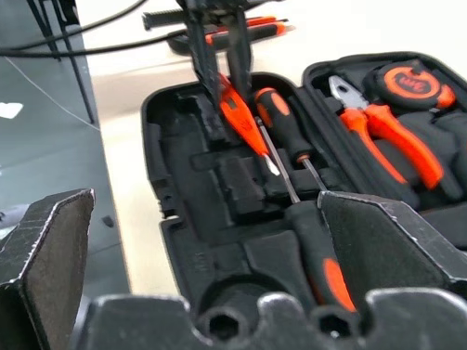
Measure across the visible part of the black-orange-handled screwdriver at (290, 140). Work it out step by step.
Actual size ≈ 1.9 cm
Endpoints: (282, 146), (302, 134)
Size in pixels = sqrt((302 - 282)^2 + (146 - 134)^2) = 23 px
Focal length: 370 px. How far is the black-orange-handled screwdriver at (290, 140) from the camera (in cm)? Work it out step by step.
Depth = focal length * actual size / size in pixels = 370 * 1.9 / 23 = 30.6 cm
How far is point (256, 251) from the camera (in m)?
0.239
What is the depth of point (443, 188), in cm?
25.8
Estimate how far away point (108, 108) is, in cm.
38.1
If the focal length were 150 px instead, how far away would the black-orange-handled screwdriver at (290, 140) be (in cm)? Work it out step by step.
Depth = focal length * actual size / size in pixels = 150 * 1.9 / 23 = 12.4 cm
